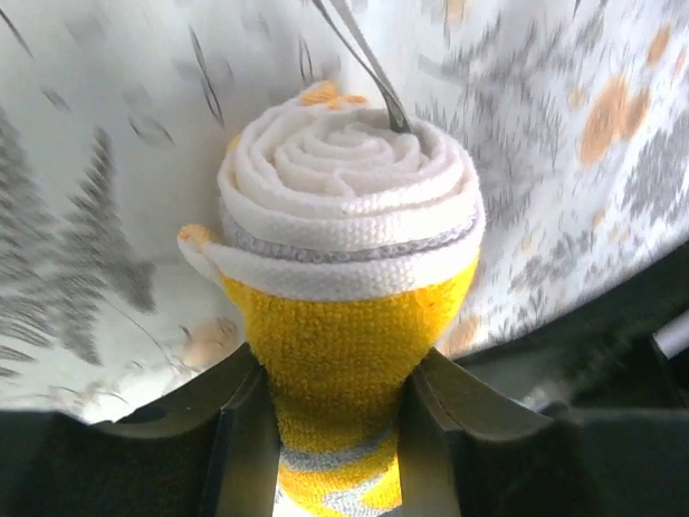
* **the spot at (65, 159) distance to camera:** 10.1 centimetres.
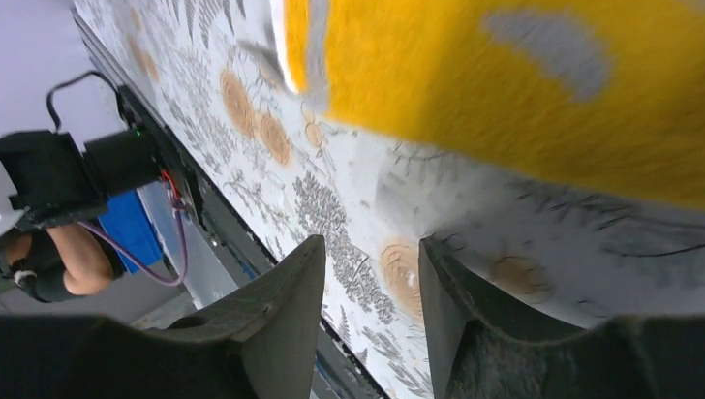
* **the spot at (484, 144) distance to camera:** 11.2 centimetres.
